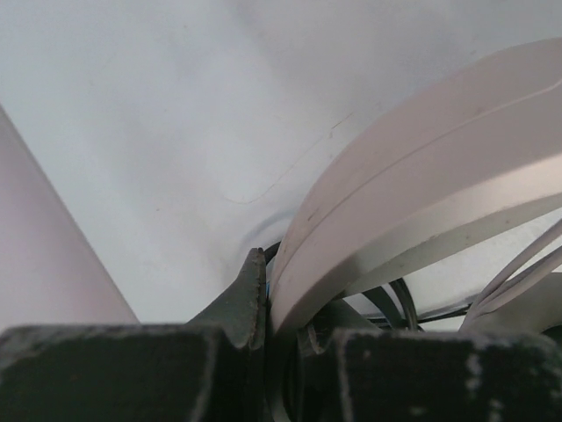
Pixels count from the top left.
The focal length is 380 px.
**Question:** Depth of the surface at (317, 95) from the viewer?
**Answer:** 32.8 cm.

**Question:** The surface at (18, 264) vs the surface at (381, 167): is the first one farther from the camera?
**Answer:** Yes.

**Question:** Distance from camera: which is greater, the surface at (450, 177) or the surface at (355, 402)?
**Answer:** The surface at (450, 177).

